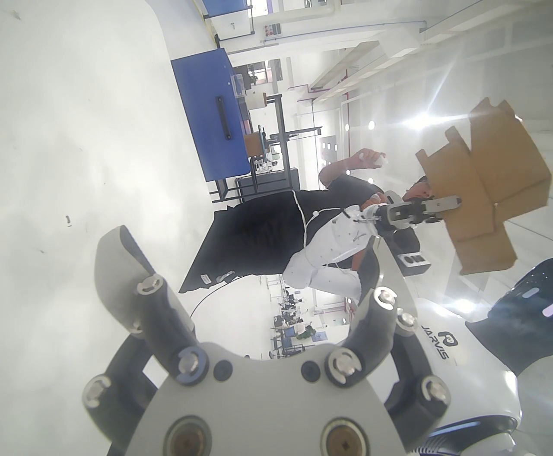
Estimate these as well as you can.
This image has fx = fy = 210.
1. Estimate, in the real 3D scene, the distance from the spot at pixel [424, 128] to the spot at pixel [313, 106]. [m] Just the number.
3.47
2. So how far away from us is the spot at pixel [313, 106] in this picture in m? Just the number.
6.78
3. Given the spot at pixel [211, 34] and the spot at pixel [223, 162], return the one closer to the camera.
spot at pixel [223, 162]
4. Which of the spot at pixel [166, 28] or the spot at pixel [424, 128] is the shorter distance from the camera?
spot at pixel [166, 28]
